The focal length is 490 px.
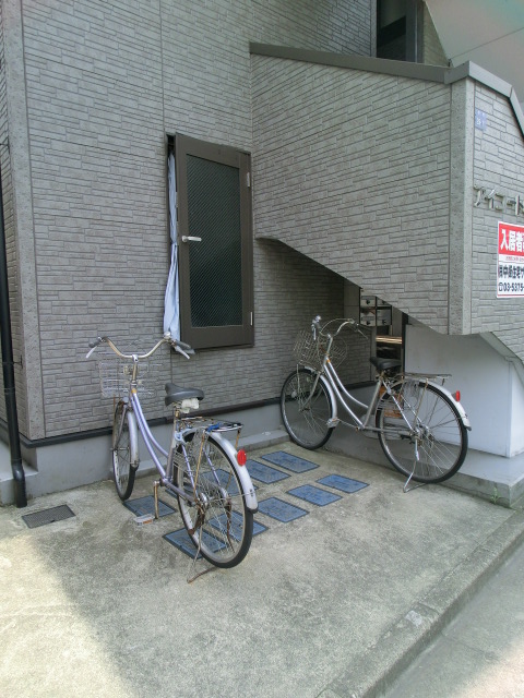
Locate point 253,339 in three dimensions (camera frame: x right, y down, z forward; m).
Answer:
(-0.09, -0.10, 5.38)

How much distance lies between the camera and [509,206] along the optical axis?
3930 mm

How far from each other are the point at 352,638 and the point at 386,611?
0.31 meters

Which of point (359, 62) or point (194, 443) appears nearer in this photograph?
point (194, 443)

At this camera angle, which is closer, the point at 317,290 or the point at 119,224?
the point at 119,224

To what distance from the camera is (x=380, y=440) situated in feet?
14.6

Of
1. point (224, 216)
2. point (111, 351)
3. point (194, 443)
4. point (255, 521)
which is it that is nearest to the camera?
point (194, 443)

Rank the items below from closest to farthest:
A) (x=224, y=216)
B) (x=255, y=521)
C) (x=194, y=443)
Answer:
1. (x=194, y=443)
2. (x=255, y=521)
3. (x=224, y=216)

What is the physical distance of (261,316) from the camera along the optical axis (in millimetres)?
5457

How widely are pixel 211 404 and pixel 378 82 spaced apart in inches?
131

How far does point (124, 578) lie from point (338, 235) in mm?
3260

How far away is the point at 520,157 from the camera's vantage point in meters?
4.00

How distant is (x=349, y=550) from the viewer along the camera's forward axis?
125 inches

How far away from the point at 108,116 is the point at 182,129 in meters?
0.76

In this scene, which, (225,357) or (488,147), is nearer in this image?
(488,147)

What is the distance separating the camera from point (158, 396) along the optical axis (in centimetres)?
468

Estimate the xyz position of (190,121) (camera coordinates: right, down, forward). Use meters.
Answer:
(-0.71, -2.25, 4.81)

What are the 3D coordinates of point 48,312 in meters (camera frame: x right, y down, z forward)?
(-1.74, -0.30, 3.98)

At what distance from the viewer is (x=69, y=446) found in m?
4.12

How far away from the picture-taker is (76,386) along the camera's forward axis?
4172mm

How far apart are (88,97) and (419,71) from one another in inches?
107

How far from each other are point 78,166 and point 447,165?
2.96 meters

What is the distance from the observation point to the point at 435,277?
3.76 m
